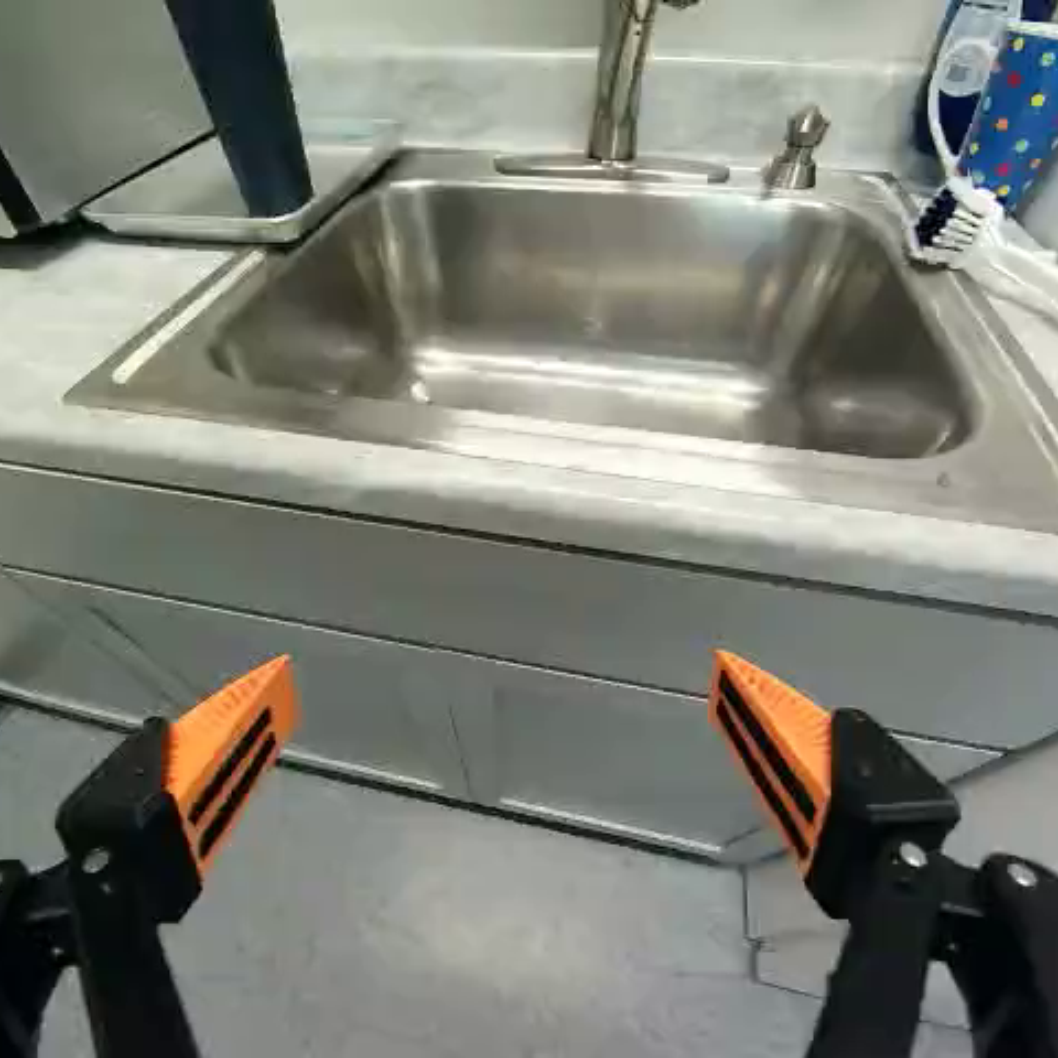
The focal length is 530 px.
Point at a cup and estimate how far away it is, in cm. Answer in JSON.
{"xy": [241, 111], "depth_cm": 46.0}
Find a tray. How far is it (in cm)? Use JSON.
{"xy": [305, 219], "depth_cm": 47.3}
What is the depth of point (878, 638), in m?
0.312
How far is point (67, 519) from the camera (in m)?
0.393
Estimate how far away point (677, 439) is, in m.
0.307
